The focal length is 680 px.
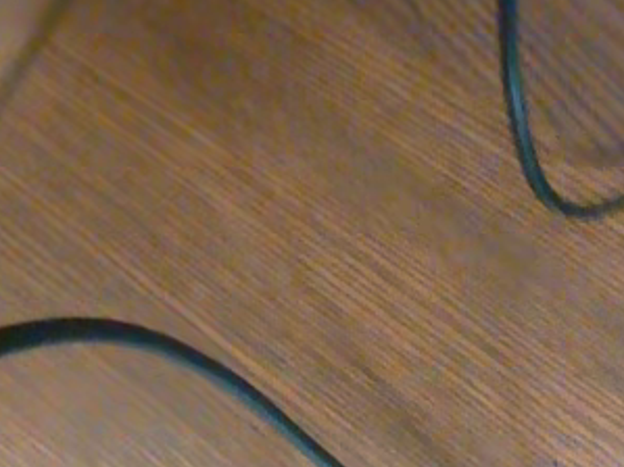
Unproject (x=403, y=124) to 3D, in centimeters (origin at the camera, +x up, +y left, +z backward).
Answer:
(3.0, -2.5, -19.3)

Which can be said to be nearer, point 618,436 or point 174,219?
point 618,436

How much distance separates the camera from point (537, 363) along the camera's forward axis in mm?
182

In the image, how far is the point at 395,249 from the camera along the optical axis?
0.623 feet

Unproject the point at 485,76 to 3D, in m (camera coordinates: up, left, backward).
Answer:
(0.042, -0.046, -0.192)

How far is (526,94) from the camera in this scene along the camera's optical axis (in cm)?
19.0

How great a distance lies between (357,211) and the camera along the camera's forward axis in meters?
0.192

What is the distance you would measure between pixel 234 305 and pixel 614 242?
3.99 inches

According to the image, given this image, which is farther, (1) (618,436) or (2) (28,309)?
(2) (28,309)

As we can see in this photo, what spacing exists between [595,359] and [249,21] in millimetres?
133

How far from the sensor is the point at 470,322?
0.185m

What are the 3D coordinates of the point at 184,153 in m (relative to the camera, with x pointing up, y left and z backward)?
(0.024, 0.038, -0.201)

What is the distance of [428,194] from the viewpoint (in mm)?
190

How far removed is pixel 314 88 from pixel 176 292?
0.233ft

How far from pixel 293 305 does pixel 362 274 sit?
2.1cm

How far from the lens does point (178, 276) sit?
0.197 metres

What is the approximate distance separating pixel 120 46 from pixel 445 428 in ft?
0.481

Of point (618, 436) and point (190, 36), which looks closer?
point (618, 436)

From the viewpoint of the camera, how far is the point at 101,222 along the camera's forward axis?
7.95 inches

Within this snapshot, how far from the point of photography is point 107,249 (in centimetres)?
20.1
